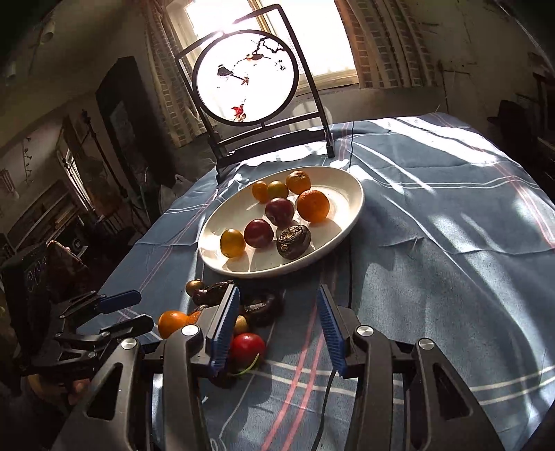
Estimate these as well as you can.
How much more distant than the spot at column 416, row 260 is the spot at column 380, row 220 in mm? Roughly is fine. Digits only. 65
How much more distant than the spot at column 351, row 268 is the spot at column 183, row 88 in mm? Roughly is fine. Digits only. 815
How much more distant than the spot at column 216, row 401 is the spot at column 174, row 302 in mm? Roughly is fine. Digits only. 131
